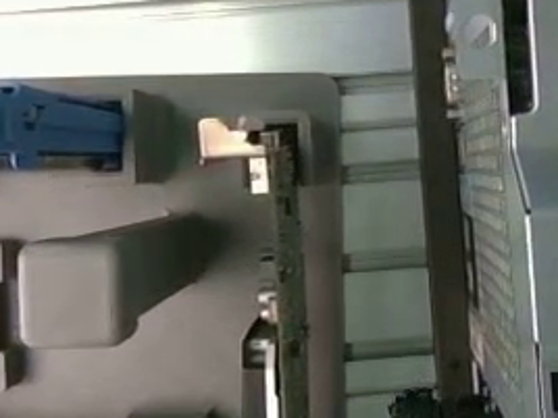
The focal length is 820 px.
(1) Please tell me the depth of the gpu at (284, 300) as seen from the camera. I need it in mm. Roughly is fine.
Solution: The gpu at (284, 300) has a depth from the camera of 291 millimetres.
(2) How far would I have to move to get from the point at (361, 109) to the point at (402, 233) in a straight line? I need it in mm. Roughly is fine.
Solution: Going straight from the point at (361, 109) to the point at (402, 233) covers 59 millimetres.
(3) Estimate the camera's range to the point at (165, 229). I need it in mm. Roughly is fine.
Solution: The estimated depth of the point at (165, 229) from the camera is 323 millimetres.
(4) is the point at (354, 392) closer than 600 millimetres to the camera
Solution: Yes.
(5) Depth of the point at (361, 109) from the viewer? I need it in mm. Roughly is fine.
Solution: Judging by eye, the point at (361, 109) is 363 millimetres from the camera.
